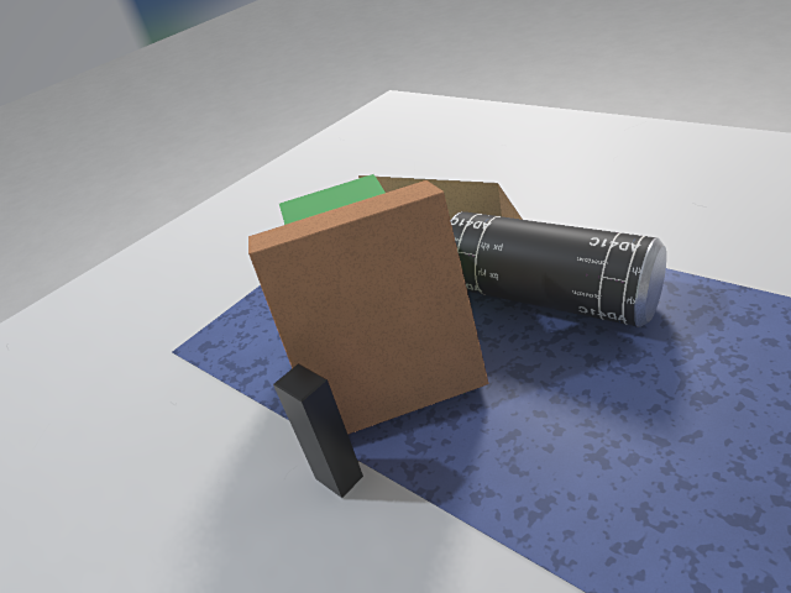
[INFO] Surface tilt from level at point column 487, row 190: 90°
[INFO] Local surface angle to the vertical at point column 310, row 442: 0°
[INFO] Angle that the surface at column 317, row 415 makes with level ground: 90°
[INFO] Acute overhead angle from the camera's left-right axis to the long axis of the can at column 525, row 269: 32°
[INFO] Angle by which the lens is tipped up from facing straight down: 54°
